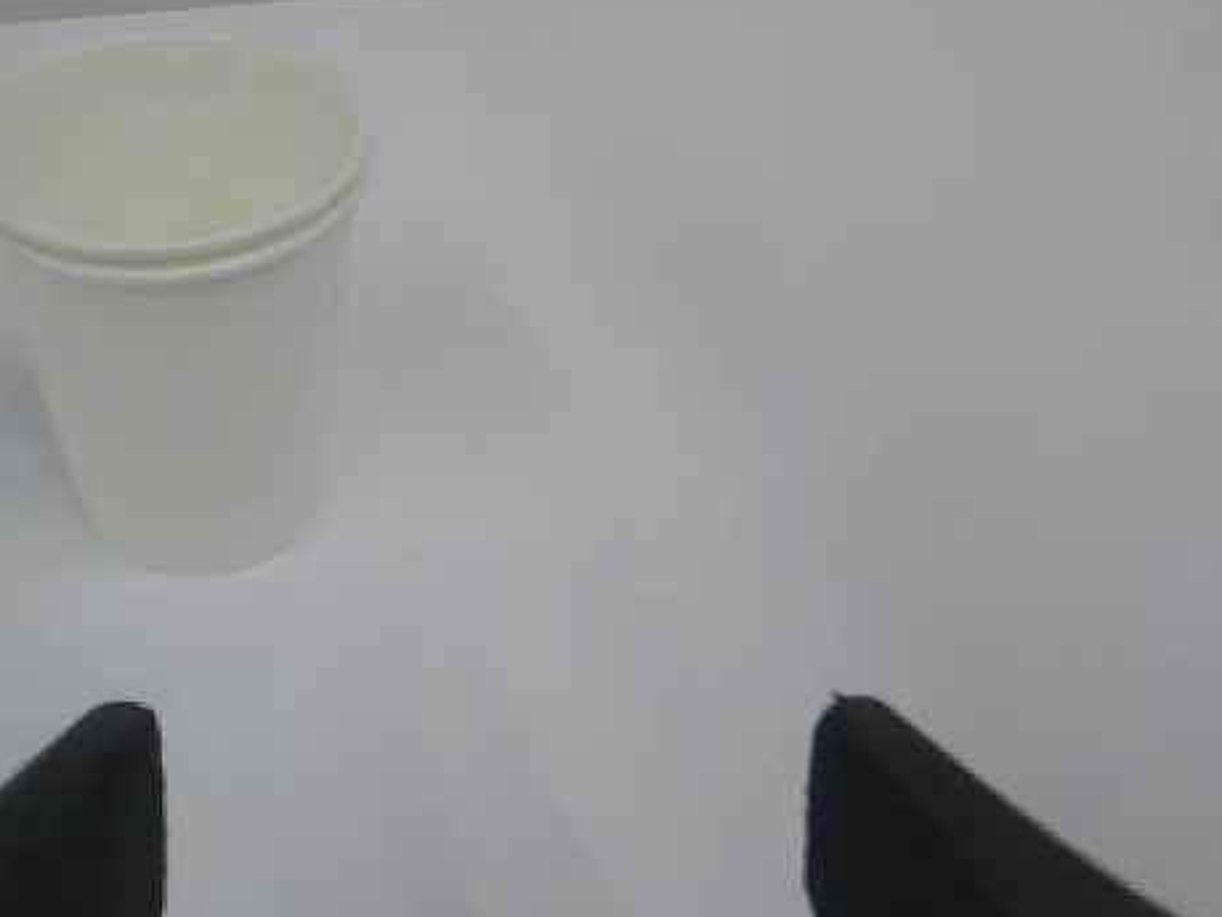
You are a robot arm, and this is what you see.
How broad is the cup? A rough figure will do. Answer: Roughly 56 mm.
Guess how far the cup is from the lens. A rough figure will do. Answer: The cup sits about 250 mm away.
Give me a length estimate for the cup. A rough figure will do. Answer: around 99 mm
